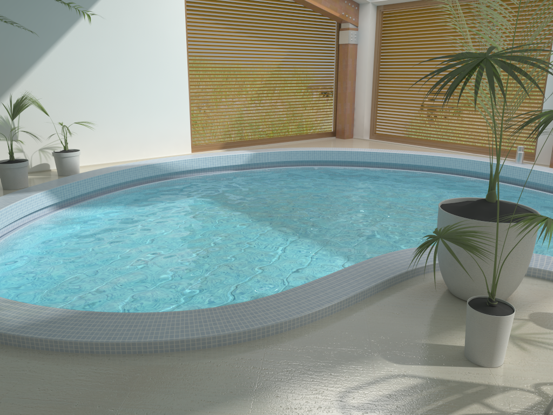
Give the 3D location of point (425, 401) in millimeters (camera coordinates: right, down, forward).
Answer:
(738, 961, 2377)

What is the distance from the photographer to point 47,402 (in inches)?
92.8

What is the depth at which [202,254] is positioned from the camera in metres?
4.98

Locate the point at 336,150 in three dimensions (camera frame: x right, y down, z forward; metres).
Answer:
(1.19, -1.13, 9.46)

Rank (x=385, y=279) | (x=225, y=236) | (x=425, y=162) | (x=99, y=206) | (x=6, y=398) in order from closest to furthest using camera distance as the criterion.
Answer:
(x=6, y=398), (x=385, y=279), (x=225, y=236), (x=99, y=206), (x=425, y=162)

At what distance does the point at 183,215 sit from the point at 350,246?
232cm

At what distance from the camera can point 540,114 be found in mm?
2236

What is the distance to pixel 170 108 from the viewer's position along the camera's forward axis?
890 cm

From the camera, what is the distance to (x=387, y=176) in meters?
8.72

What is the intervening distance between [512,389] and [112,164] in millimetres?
7377

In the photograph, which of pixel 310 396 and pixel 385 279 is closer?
pixel 310 396

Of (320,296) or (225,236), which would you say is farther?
(225,236)

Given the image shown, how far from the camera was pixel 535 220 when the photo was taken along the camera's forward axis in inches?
98.5

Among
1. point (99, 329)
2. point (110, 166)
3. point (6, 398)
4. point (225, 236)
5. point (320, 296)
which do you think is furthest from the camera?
point (110, 166)

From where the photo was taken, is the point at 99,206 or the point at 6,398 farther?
the point at 99,206

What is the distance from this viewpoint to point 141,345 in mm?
2751

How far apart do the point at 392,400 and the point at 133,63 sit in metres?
7.50

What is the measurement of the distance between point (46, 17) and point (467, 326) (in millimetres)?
7425

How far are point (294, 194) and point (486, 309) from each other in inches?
194

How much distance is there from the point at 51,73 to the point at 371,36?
690cm

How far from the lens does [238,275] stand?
4469 mm

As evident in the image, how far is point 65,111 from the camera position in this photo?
777cm

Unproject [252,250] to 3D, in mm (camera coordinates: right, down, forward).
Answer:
(-255, 456, 5090)
